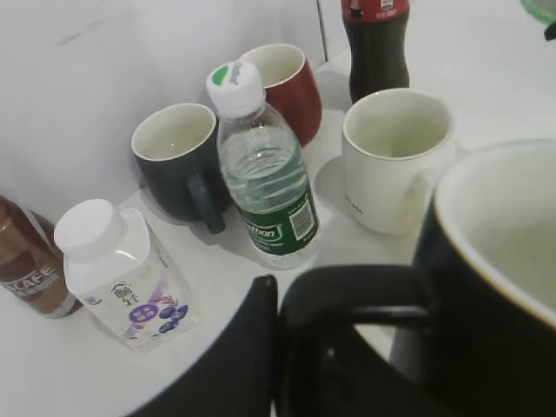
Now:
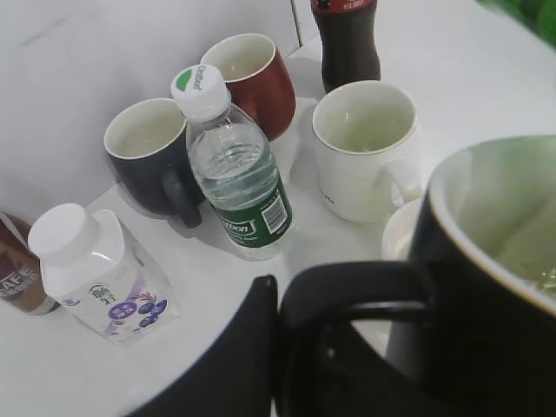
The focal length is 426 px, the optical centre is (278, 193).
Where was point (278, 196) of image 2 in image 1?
[306, 201]
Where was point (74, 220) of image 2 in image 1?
[101, 215]
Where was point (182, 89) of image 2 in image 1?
[219, 83]
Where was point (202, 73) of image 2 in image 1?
[239, 69]
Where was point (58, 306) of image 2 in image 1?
[77, 307]
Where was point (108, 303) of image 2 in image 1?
[129, 304]
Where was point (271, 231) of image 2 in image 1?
[298, 238]
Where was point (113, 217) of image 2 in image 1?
[139, 216]
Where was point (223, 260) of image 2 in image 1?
[246, 268]
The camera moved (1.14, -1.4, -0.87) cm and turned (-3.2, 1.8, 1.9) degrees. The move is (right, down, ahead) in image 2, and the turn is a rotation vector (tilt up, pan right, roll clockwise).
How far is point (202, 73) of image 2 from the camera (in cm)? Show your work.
Match in image 1: (239, 69)
Lens distortion: small
Without the rotation = (239, 69) rotated by (3.2, -1.8, -1.9) degrees = (220, 44)
Disparity in y = 44 − 73 = -29 px
Pixels from centre = 44 − 193 = -149 px
Depth = (focal length × move down − pixels from centre × move ahead) / disparity = (426 × (-1.4) − (-149) × (-0.87)) / (-29) = (-596.4 − 129.63) / (-29) = -726.03 / (-29) = 25.0 cm
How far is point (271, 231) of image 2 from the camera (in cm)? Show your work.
Match in image 1: (298, 238)
Lens distortion: small
Without the rotation = (298, 238) rotated by (3.2, -1.8, -1.9) degrees = (286, 214)
Disparity in y = 214 − 231 = -17 px
Pixels from centre = 214 − 193 = 21 px
Depth = (focal length × move down − pixels from centre × move ahead) / disparity = (426 × (-1.4) − 21 × (-0.87)) / (-17) = (-596.4 − (-18.27)) / (-17) = -578.13 / (-17) = 34.0 cm
